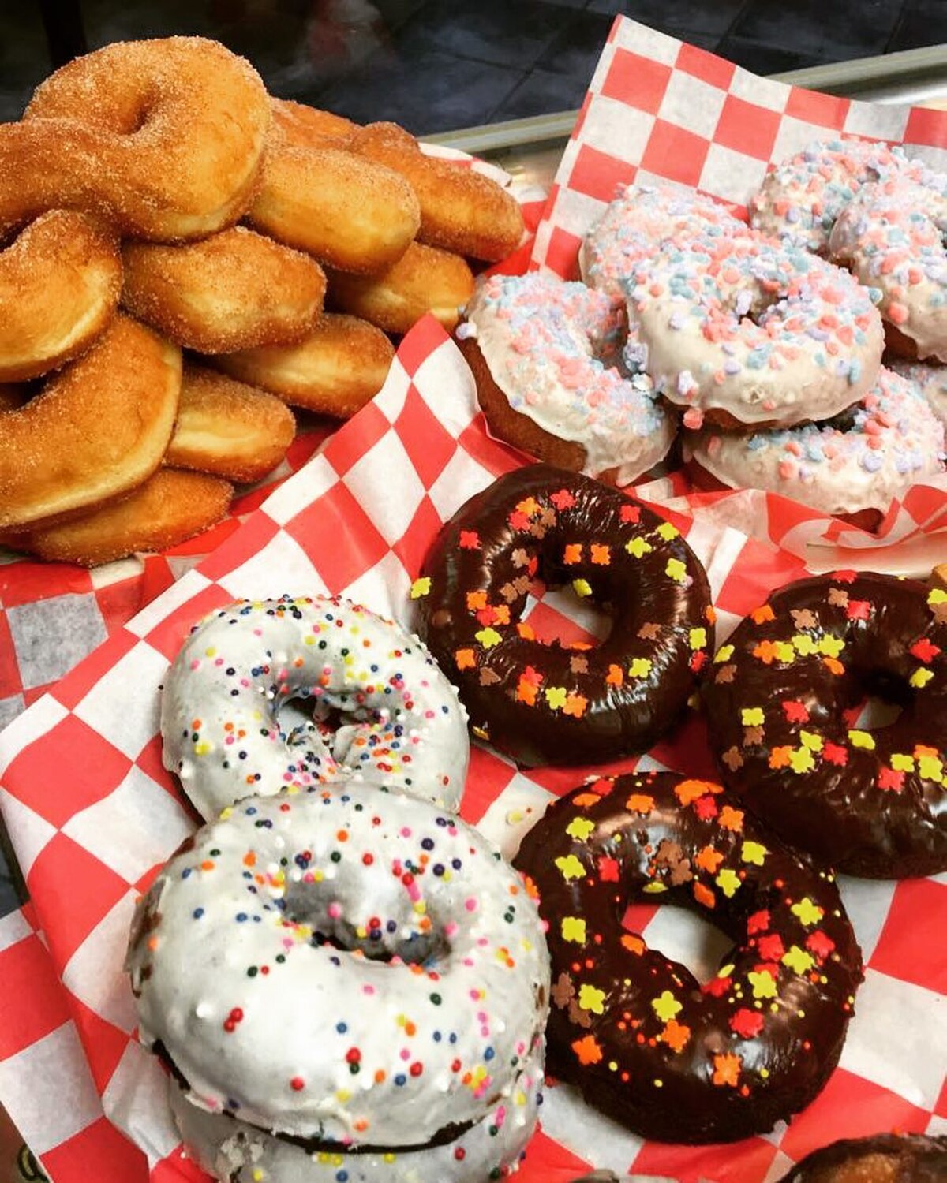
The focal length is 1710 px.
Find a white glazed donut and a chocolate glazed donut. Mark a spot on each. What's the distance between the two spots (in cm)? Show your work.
White glazed donut: at (340, 967), depth: about 37.3 cm
Chocolate glazed donut: at (653, 996), depth: about 42.4 cm
Difference in the image plane: about 7.6 cm
Depth difference = 42.4 - 37.3 = 5.1 cm
Straight-line distance = sqrt(difference in the image plane^2 + depth difference^2) = sqrt(7.6^2 + 5.1^2) = 9.2 cm
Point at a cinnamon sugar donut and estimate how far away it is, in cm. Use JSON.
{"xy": [140, 139], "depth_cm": 47.2}
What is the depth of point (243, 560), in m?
0.495
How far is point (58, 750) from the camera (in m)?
0.445
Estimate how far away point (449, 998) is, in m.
0.377
